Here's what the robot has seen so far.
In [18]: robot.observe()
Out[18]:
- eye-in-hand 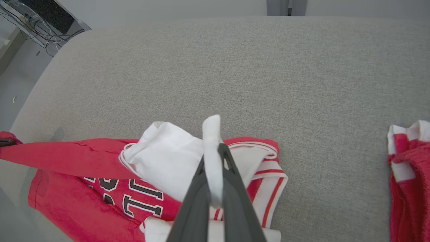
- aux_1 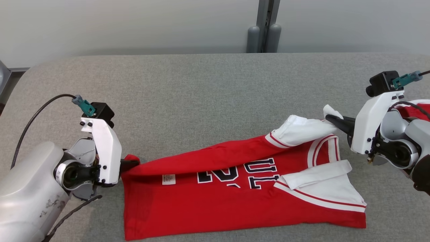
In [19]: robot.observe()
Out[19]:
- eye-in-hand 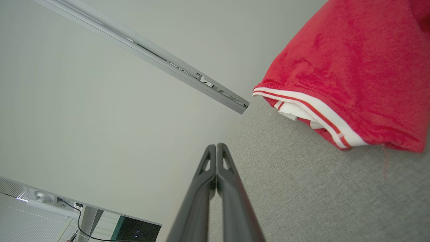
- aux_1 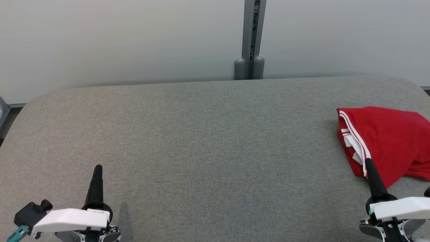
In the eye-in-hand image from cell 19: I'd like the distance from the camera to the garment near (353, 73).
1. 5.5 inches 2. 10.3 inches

1

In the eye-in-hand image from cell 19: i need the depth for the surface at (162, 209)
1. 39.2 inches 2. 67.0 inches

1

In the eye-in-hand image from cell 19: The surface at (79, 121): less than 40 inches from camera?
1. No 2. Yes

2

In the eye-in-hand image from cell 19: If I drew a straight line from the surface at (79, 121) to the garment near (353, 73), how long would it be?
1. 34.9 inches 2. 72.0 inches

1

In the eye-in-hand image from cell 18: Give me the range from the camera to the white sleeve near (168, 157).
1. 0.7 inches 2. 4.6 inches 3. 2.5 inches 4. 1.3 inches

2

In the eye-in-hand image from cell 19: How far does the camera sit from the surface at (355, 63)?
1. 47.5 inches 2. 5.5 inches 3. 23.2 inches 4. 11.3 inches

2

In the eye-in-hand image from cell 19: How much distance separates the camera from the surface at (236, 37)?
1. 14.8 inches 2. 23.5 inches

2

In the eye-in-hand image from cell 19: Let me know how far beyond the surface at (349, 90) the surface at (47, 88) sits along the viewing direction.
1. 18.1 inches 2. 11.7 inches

1

